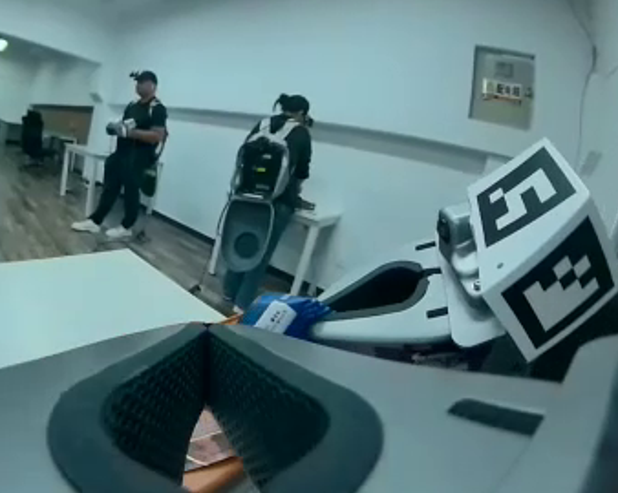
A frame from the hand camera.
the spot at [205, 8]/the spot at [85, 121] closer to camera: the spot at [205, 8]
depth of the spot at [395, 26]: 6.1 ft
the spot at [28, 53] or the spot at [359, 37] farther away: the spot at [28, 53]
depth of the spot at [375, 126]: 6.9 ft
